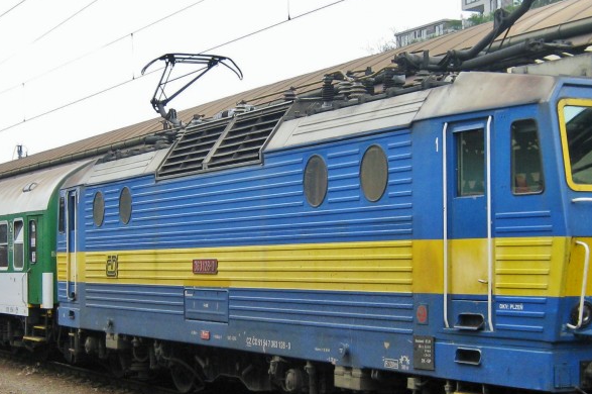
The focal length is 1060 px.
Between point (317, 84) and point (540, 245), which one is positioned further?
point (317, 84)

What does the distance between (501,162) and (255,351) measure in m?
4.49

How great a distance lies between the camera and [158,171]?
14.6 metres

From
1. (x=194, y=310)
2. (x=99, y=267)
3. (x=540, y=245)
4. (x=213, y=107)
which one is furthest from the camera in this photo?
(x=213, y=107)

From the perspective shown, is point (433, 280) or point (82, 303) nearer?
point (433, 280)

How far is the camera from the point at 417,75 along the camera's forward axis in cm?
1069

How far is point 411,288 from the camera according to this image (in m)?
9.76

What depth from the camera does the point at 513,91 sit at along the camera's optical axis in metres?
8.94

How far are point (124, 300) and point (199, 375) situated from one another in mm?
1723

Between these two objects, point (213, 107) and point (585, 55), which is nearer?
point (585, 55)

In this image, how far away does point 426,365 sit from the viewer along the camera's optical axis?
954 cm

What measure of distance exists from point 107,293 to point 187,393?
2.20m

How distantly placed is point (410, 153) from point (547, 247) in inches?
73.8

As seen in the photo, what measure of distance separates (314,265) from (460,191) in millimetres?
2433

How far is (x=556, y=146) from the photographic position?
8.49 metres

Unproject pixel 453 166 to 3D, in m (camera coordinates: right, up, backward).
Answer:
(1.39, 0.27, -9.38)

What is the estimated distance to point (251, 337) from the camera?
12.4 m

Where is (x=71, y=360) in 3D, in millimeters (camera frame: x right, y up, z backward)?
(-4044, -2930, -18974)

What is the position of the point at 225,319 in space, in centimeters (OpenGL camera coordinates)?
(-86, -150, -1291)

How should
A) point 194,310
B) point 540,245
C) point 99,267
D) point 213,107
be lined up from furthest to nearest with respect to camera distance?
point 213,107 > point 99,267 > point 194,310 > point 540,245

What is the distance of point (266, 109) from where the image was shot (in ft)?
42.0

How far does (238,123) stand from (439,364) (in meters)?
5.11

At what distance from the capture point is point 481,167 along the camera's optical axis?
9.14 metres
